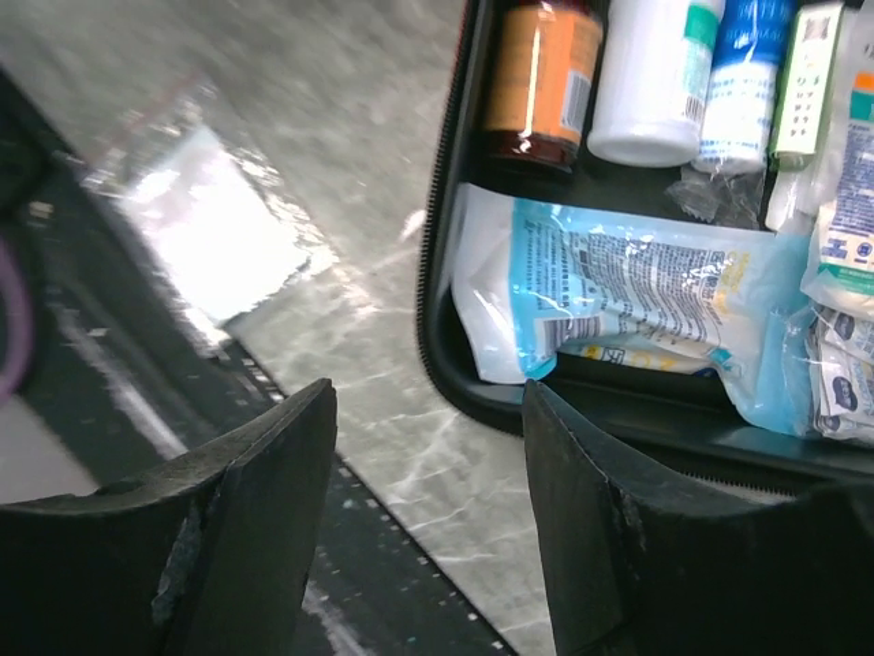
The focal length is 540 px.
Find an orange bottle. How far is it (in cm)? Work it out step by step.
Pixel: (551, 40)
Edge pixels: (494, 70), (591, 88)
Size in the image = sqrt((591 - 494)**2 + (88 - 70)**2) = 99 px
Physical size ~ 4.1 cm
Distance from the camera = focal length * physical size / size in the image = 540 * 4.1 / 99 = 22.4 cm
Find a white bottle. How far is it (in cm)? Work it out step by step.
Pixel: (650, 101)
Edge pixels: (601, 70), (706, 87)
Size in the image = sqrt((706 - 601)**2 + (87 - 70)**2) = 106 px
Physical size ~ 4.3 cm
Distance from the camera = focal length * physical size / size in the image = 540 * 4.3 / 106 = 21.9 cm
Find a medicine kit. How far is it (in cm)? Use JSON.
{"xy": [578, 274], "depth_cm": 23.4}
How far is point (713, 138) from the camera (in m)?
0.225
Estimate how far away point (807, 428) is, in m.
0.226
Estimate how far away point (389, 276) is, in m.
0.279
